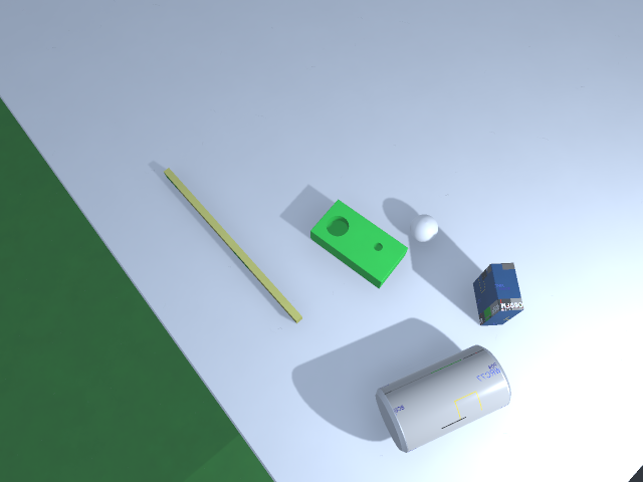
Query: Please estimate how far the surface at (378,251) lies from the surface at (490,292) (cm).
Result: roughly 13.2cm
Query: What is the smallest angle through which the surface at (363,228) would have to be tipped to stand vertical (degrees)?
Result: roughly 90°
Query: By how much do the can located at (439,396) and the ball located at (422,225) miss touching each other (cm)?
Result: roughly 13.3cm
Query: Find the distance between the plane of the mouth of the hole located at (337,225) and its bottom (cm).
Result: roughly 1.3cm
